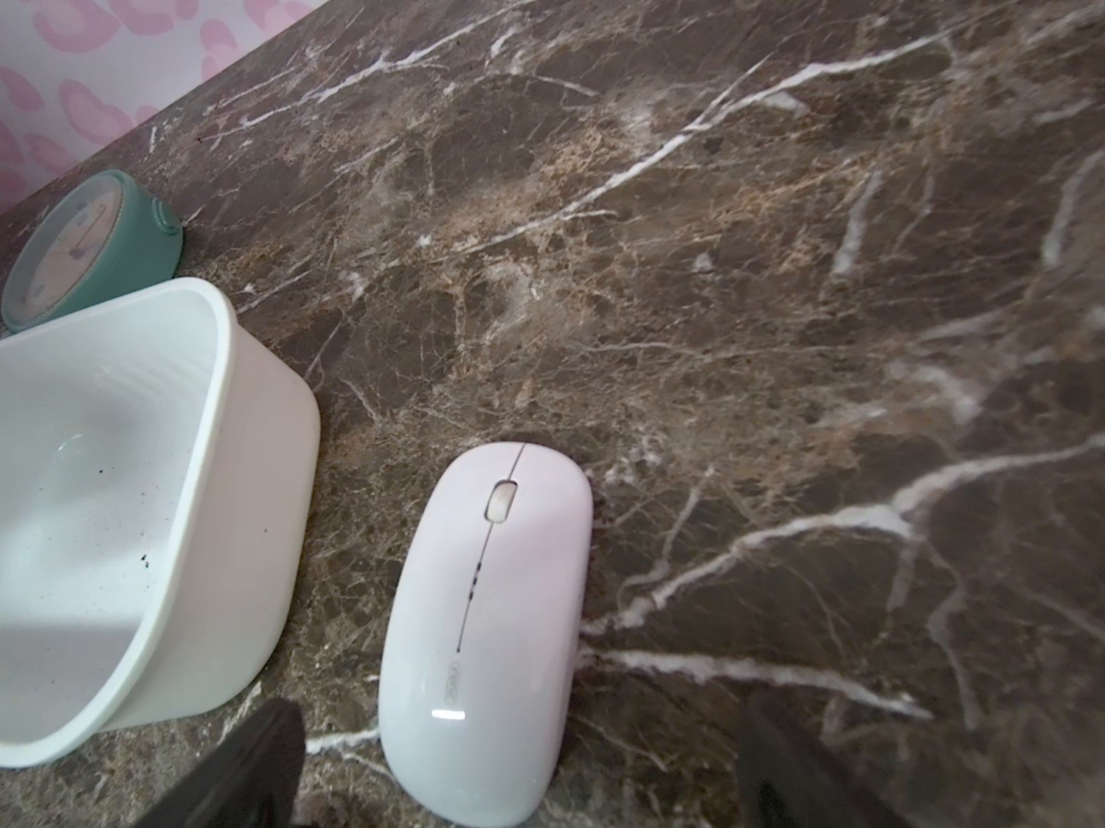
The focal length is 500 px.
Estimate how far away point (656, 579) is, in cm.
15.9
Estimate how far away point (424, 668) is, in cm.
14.5
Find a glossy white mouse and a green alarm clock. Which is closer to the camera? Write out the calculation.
Glossy white mouse: at (483, 624), depth ≈ 14.3 cm
Green alarm clock: at (105, 247), depth ≈ 31.5 cm
Compare the depths: 14.3 < 31.5
Closer: glossy white mouse
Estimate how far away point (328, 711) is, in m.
0.187
